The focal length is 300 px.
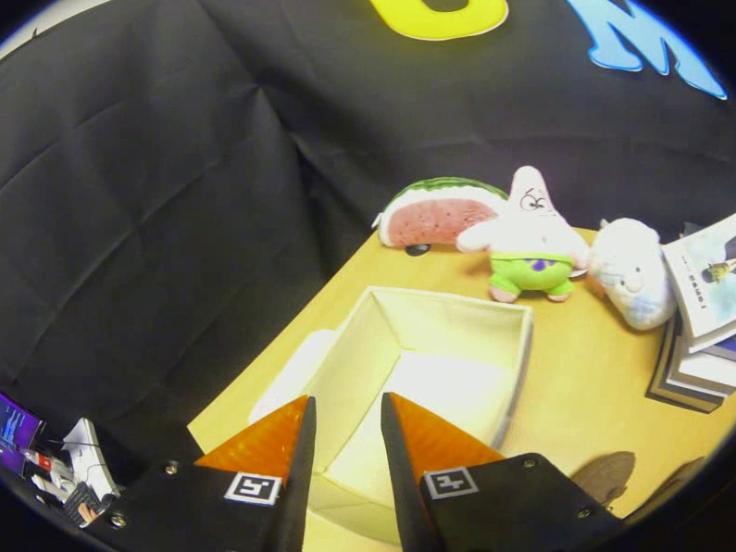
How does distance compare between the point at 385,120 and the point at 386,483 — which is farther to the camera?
the point at 385,120

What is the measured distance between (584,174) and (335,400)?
0.658 metres

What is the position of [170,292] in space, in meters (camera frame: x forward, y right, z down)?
(0.713, -0.542, 0.051)

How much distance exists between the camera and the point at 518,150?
54.2 cm

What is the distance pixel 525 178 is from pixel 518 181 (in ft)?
0.048

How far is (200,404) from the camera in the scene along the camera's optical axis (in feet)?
2.645

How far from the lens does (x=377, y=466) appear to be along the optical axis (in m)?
0.322

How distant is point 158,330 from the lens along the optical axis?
27.24 inches

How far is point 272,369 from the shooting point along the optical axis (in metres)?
0.539

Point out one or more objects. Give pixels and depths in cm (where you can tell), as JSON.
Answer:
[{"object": "magazine", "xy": [728, 269]}, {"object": "white plush", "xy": [633, 272]}, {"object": "small square black-and-white marker tag", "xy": [254, 486], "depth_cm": 6.0}]

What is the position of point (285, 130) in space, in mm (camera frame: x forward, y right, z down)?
(872, -263, -555)

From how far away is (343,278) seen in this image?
685mm

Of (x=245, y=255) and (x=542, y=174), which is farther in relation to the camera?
(x=245, y=255)

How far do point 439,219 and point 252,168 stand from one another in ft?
2.032

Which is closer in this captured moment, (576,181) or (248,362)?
(576,181)

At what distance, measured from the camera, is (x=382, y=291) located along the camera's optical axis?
0.358m

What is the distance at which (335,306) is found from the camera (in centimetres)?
62.2

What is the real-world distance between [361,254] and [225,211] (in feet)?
1.421
